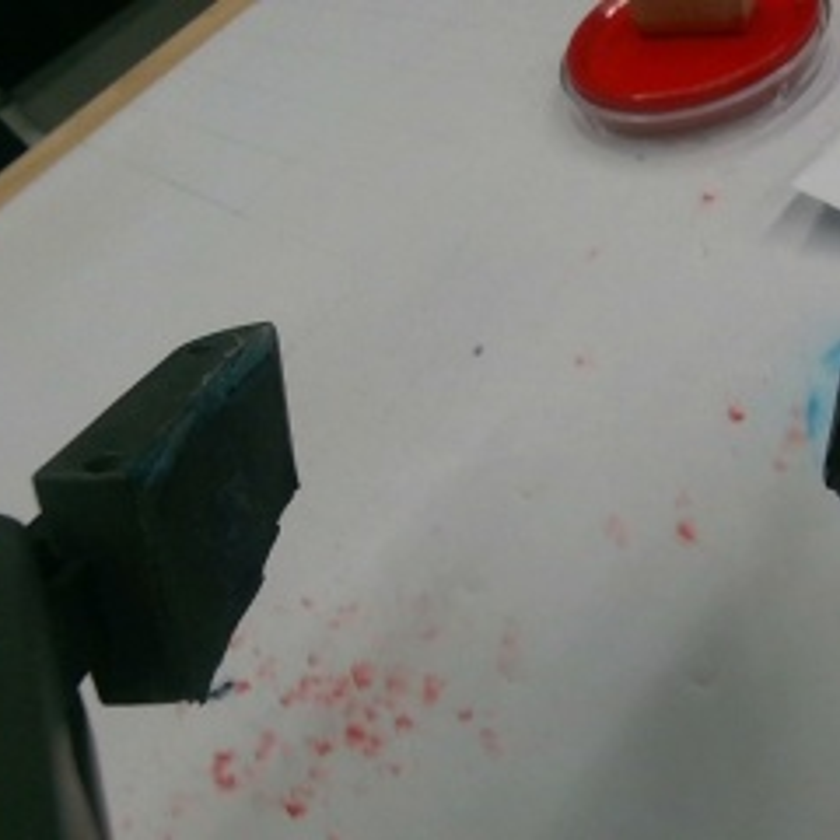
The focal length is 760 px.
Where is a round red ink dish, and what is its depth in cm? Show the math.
Location: (649, 82)
Edges: (565, 68), (817, 68)
Size in pixels = 817 − 565 = 252 px
Real size ≈ 7.3 cm
Depth = focal length × real size / size in pixels = 760 × 7.3 / 252 = 22.0 cm
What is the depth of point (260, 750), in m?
0.153
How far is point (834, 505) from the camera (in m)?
0.144
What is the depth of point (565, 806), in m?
0.129
